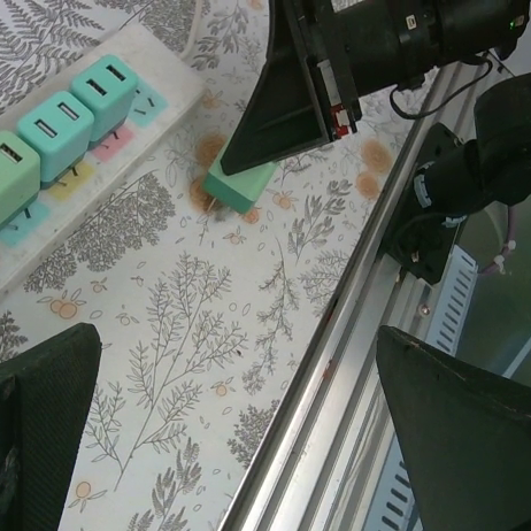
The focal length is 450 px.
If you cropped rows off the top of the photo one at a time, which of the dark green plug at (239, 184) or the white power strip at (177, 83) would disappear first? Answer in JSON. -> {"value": "the white power strip"}
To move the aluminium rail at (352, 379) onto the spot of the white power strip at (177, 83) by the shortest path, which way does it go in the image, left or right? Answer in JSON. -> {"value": "left"}
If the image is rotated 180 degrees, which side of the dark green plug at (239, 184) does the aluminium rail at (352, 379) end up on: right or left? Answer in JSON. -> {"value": "left"}
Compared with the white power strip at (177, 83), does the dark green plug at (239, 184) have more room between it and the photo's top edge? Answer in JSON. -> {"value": "yes"}
